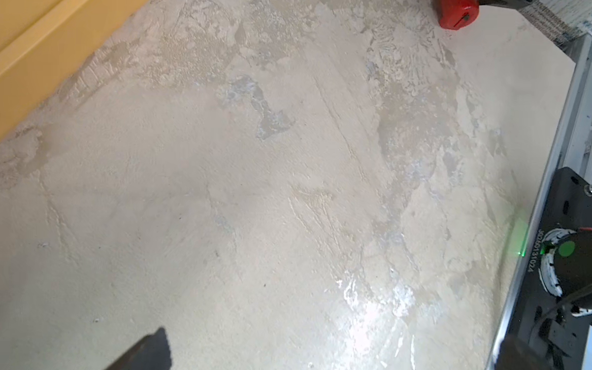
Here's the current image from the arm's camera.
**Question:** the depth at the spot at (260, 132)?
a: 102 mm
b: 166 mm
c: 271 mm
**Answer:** c

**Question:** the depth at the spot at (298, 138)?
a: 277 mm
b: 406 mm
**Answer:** a

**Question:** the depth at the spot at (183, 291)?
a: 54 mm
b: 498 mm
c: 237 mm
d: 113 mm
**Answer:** c

